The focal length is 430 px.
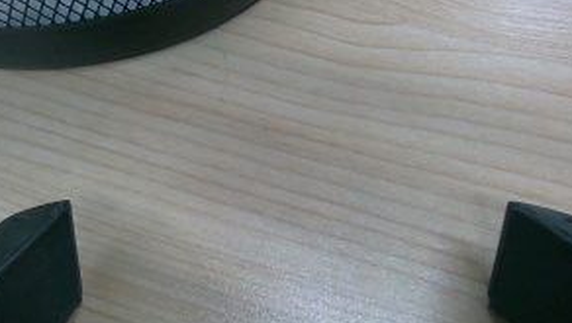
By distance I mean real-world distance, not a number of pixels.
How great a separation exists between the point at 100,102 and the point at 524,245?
0.375ft

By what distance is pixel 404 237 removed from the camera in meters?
0.11

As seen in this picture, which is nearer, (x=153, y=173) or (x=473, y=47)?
(x=153, y=173)

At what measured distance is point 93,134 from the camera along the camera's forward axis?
120mm

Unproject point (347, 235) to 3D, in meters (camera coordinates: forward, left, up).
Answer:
(0.112, -0.016, -0.020)

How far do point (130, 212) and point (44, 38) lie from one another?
0.06 metres

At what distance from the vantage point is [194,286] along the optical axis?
0.10 m

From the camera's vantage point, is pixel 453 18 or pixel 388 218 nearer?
pixel 388 218

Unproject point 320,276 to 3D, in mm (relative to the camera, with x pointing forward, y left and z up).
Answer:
(106, -8, -29)

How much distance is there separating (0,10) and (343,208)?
106mm

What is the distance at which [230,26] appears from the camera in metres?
0.15

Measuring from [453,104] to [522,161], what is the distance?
2.5 centimetres

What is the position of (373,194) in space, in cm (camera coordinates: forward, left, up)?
(11.9, -2.4, -0.9)

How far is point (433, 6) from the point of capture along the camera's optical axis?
157 mm

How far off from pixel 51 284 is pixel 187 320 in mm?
38

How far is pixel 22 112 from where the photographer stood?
122 mm

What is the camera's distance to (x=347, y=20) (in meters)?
0.15

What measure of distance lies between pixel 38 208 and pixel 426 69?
11.9 centimetres

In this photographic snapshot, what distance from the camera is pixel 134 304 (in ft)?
0.32

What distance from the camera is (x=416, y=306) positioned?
105 millimetres
